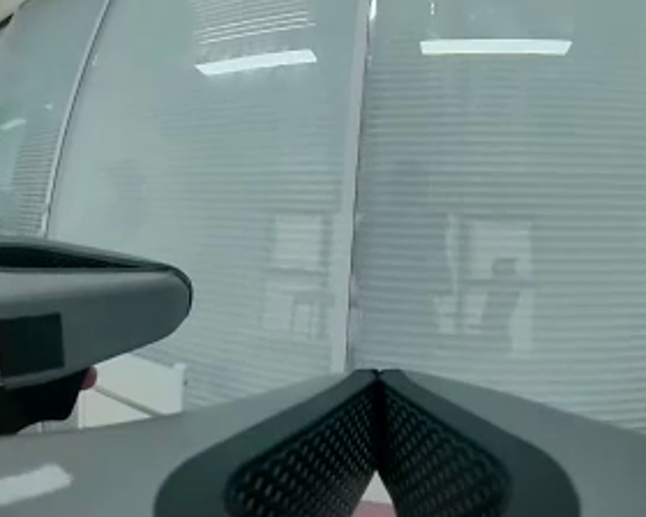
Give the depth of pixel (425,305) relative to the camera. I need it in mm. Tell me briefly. The estimated depth of pixel (425,305) from the camera is 665 mm.
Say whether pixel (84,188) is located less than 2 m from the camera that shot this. yes
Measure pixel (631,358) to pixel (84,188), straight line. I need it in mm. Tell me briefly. The vector from pixel (631,358) to pixel (84,188) has a length of 1506 mm.
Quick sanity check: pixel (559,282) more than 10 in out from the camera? yes
